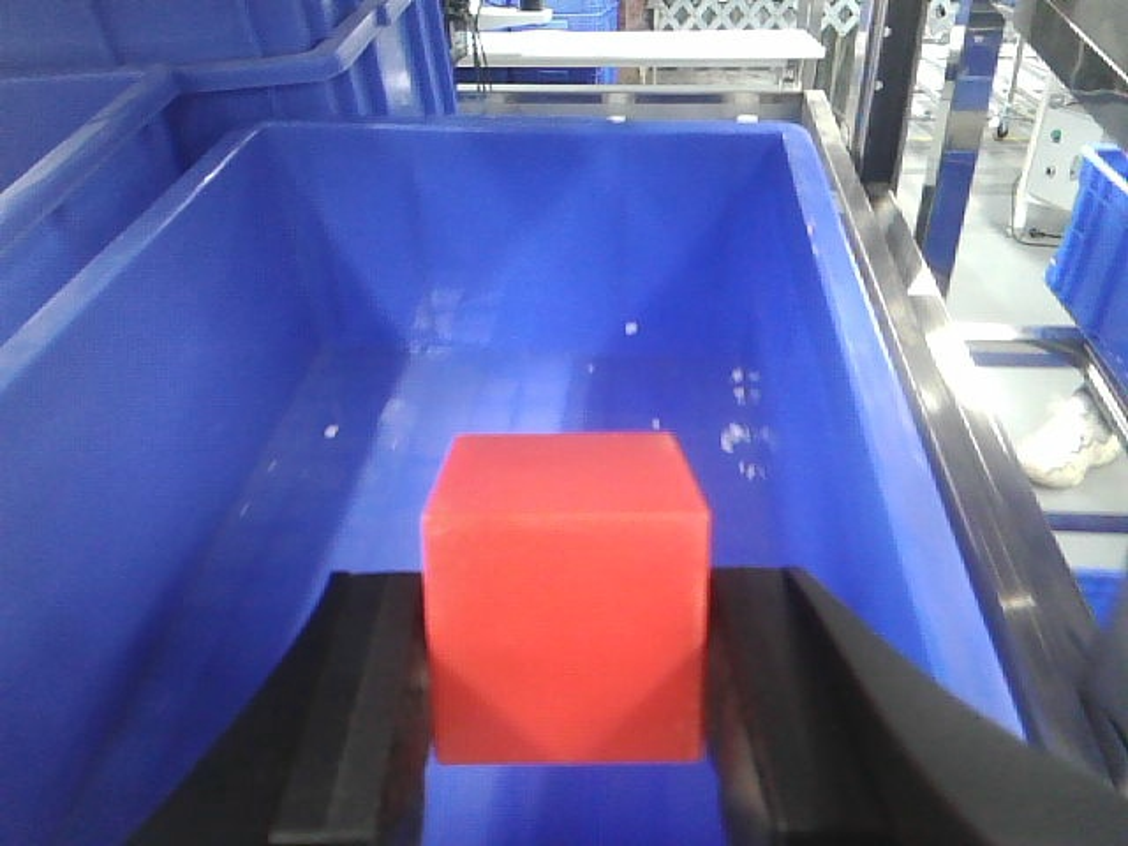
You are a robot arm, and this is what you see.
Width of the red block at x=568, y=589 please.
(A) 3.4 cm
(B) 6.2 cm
(A) 3.4 cm
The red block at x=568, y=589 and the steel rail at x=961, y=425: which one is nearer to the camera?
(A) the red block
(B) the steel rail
(A) the red block
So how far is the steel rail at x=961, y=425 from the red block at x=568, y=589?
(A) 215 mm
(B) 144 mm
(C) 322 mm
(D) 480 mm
(D) 480 mm
